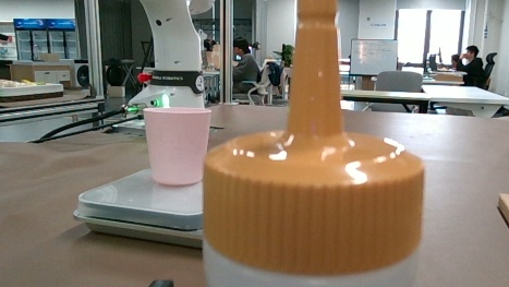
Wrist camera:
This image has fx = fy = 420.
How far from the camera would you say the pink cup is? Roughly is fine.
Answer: 45 cm
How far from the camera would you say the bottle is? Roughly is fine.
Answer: 8 cm
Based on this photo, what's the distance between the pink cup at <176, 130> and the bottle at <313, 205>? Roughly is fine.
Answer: 40 cm
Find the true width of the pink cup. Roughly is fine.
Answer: 6 cm
